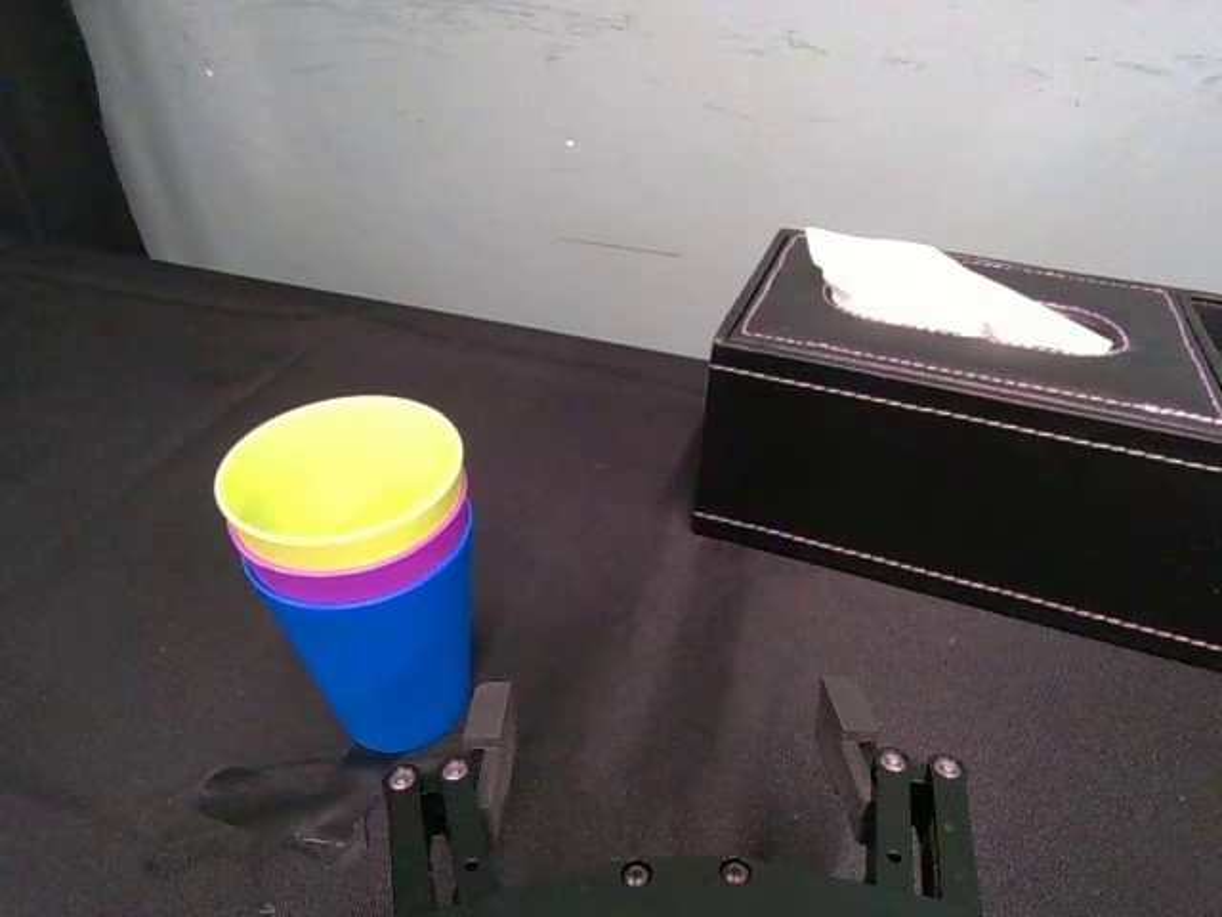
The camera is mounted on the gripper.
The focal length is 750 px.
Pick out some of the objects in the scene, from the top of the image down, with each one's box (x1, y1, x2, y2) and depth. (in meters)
- white tissue: [806, 227, 1111, 355], 0.293 m
- black leather tissue box: [693, 229, 1222, 669], 0.255 m
- yellow plastic cup: [214, 395, 464, 571], 0.232 m
- purple plastic cup: [231, 499, 472, 606], 0.190 m
- blue plastic cup: [242, 523, 474, 753], 0.214 m

